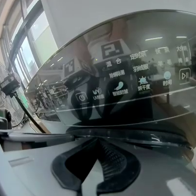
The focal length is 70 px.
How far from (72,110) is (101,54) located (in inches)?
4.03

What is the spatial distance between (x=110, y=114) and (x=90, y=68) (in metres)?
0.067

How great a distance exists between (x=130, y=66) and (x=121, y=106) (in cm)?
4.9

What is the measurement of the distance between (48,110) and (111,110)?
0.167 metres

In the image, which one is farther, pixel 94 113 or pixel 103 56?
pixel 94 113

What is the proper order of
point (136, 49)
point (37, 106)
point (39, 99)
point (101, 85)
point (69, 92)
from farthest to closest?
point (37, 106), point (39, 99), point (69, 92), point (101, 85), point (136, 49)

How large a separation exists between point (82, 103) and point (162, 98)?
0.355 feet

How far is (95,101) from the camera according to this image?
0.331ft

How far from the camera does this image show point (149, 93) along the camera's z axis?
7.3cm

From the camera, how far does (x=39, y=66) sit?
1390 mm

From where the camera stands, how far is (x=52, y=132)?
0.927 ft

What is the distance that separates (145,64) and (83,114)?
0.112 m

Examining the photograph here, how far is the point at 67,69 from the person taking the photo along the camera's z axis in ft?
0.301

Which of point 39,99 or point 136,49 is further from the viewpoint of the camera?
point 39,99

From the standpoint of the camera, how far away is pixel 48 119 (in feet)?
0.676

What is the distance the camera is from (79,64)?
8.4 cm

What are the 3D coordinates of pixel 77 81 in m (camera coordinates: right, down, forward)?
(-0.027, -0.022, 0.096)

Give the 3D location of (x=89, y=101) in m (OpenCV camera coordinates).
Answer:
(-0.012, 0.004, 0.104)

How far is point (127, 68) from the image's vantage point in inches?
2.76

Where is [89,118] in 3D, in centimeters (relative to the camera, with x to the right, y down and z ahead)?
(-1.5, 3.6, 12.4)

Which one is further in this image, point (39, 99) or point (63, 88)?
point (39, 99)

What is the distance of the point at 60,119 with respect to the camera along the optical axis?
166mm

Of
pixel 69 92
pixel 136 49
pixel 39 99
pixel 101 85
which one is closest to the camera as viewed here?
pixel 136 49
